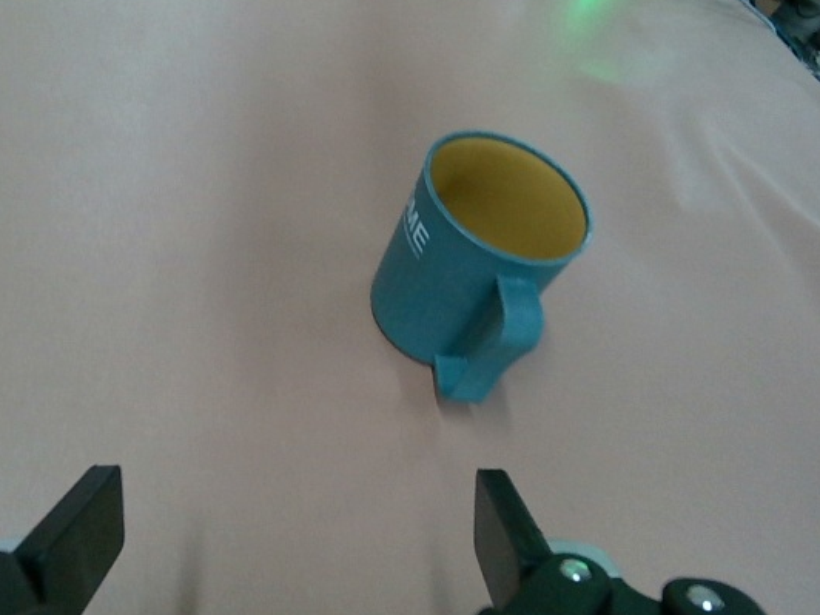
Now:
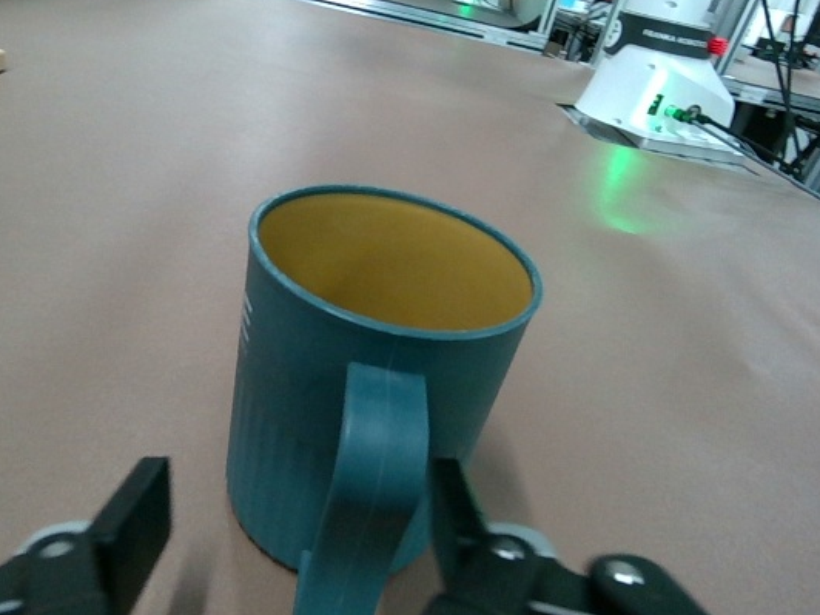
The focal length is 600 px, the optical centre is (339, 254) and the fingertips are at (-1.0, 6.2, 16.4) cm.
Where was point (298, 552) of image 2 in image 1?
[429, 354]
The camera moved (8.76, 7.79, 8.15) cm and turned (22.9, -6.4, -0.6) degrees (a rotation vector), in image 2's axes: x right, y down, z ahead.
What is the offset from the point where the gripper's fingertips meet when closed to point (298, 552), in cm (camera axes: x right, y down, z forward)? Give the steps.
In image 1: (429, 354)
Lens distortion: small
Corrected for the turn = (429, 354) rotated by (-22.9, 6.4, 0.6) degrees = (519, 643)
Shift in x = 519 - 298 = 221 px
Pixels from centre = 519 - 339 = 180 px
Depth = (focal length * move right - pixels from centre * move ahead) / shift = (600 * 8.76 - 180 * 8.15) / 221 = (5256 - 1467) / 221 = 3789 / 221 = 17.1 cm
Right of the camera = (x - centre x) * depth / focal length = (298 - 339) * 17.1 / 600 = -1.2 cm
Down from the camera = (y - centre y) * depth / focal length = (552 - 254) * 17.1 / 600 = 8.5 cm
Offset = (right, down, depth) - fingertips = (-1.2, 8.5, 17.1) - (-1.0, 6.2, 16.4) = (-0.2, 2.3, 0.7) cm
Between the fingers? no
